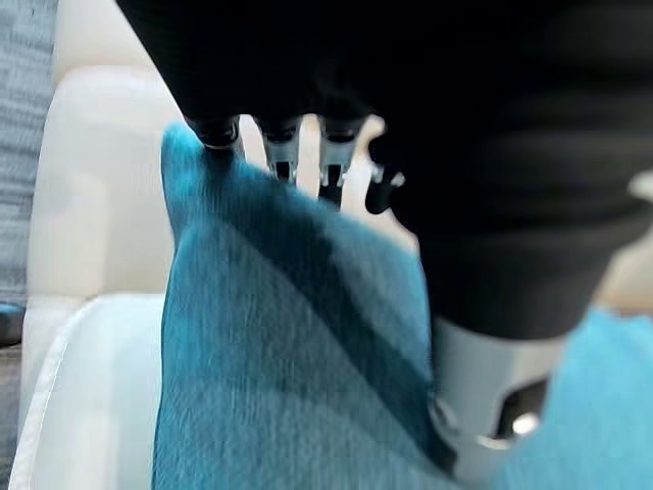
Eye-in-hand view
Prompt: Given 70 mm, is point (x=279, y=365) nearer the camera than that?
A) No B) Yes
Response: A

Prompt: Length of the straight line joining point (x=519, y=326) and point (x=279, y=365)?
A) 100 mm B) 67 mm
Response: B

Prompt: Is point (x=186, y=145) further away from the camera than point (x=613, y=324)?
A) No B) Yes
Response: A

